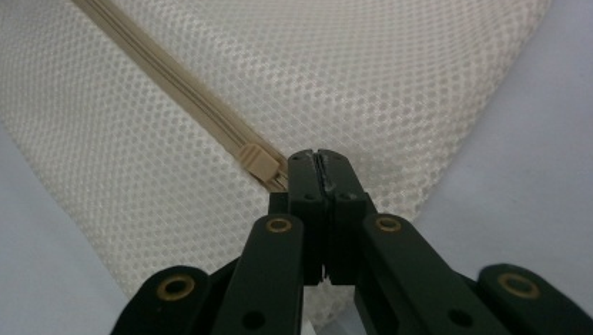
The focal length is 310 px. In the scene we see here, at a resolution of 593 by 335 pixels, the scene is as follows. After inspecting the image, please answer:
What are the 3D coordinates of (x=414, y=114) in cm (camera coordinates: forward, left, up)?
(10.2, -3.9, 1.7)

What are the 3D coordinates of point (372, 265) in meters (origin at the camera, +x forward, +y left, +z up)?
(0.063, -0.015, -0.020)

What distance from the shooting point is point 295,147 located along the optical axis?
0.367 ft

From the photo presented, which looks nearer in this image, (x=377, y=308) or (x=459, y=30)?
(x=377, y=308)

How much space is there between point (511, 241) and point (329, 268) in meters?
0.07

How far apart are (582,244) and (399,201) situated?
59 millimetres

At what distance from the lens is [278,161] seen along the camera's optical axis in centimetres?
11.0

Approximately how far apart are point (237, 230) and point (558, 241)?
105 millimetres

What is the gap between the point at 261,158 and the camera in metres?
0.11

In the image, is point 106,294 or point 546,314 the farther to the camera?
point 106,294

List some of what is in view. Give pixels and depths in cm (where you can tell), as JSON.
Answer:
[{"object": "zipper", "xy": [167, 81], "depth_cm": 13.9}, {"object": "white mesh laundry bag", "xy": [394, 74]}, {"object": "beige slider", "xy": [258, 161], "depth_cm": 10.9}]

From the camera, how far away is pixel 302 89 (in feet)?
0.38

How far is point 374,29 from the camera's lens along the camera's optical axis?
0.13m

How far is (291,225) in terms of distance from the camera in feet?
0.23

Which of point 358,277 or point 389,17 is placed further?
point 389,17

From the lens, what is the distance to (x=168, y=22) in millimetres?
151

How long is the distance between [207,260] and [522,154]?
0.390 ft

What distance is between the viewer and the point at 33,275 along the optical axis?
0.15 meters
